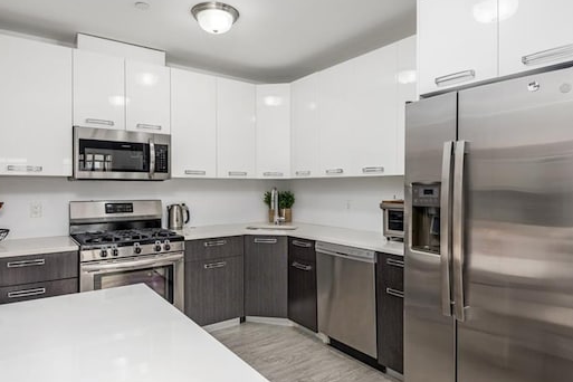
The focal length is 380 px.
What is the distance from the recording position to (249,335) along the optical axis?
3216 mm

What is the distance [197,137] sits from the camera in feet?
11.4

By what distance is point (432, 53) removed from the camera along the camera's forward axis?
6.74 ft

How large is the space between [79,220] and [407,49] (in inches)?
113

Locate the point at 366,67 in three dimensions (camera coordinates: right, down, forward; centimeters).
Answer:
(62, -95, 299)

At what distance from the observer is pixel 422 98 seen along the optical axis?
2086mm

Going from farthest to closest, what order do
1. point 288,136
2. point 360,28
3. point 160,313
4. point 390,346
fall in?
1. point 288,136
2. point 360,28
3. point 390,346
4. point 160,313

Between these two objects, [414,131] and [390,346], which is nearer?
[414,131]

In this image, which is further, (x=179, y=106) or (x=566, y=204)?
(x=179, y=106)

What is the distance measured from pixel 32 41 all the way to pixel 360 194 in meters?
2.85

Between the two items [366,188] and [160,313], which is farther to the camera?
[366,188]

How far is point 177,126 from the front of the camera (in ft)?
11.0

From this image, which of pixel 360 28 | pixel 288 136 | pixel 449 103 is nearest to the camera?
pixel 449 103

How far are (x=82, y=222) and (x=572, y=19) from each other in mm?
3380

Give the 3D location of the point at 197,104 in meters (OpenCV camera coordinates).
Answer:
(-0.82, -0.78, 3.47)

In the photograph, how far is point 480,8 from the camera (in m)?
1.85

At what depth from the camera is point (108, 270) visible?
270cm

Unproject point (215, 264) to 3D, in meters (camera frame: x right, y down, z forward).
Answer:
(-0.63, 0.64, 3.28)

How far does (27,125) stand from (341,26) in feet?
7.88

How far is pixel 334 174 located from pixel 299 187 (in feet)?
3.26

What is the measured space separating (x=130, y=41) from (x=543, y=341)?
3393 millimetres

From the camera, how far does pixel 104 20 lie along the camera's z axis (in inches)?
109

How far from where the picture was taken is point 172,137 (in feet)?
11.0
